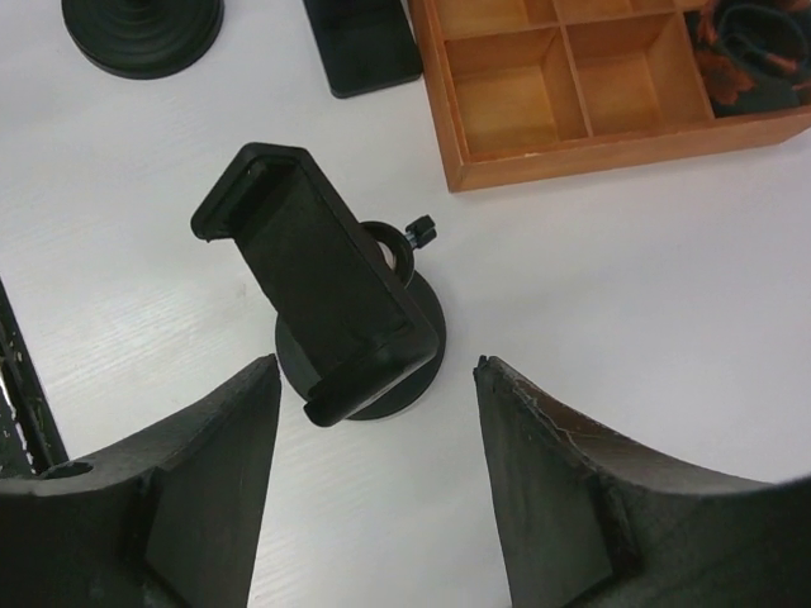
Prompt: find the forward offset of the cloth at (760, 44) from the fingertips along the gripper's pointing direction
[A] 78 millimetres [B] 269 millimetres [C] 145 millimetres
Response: [B]

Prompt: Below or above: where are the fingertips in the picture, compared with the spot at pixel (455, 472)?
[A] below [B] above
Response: [B]

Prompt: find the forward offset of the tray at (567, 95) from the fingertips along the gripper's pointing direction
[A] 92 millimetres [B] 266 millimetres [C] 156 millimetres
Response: [B]

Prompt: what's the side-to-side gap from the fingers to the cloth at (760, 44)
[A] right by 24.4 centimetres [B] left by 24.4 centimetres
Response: [A]

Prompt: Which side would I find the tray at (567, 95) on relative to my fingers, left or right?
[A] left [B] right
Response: [B]

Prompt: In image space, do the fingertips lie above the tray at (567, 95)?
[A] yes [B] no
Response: [B]

